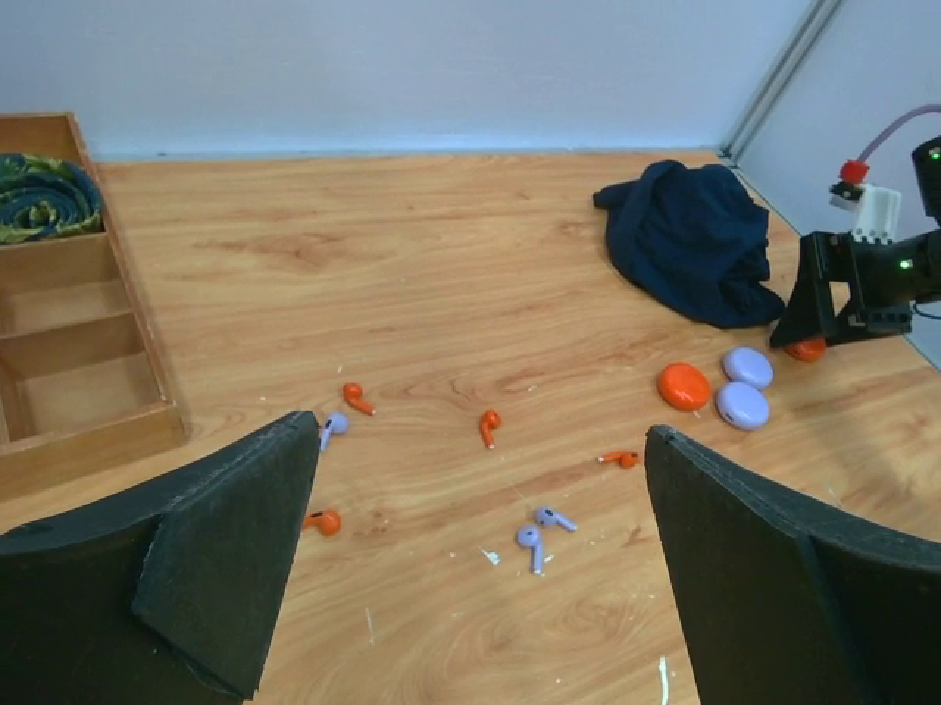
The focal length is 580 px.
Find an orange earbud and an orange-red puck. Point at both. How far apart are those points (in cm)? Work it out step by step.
Orange earbud: pixel (350, 389), depth ≈ 44.7 cm
Orange-red puck: pixel (684, 385), depth ≈ 52.9 cm
Difference in the image plane ≈ 28.9 cm
Depth difference = 52.9 - 44.7 = 8.2 cm
Total distance = sqrt(difference in the image plane^2 + depth difference^2) = sqrt(28.9^2 + 8.2^2) = 30.0 cm
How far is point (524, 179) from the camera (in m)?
0.718
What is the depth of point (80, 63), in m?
0.508
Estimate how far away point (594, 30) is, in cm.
69.5
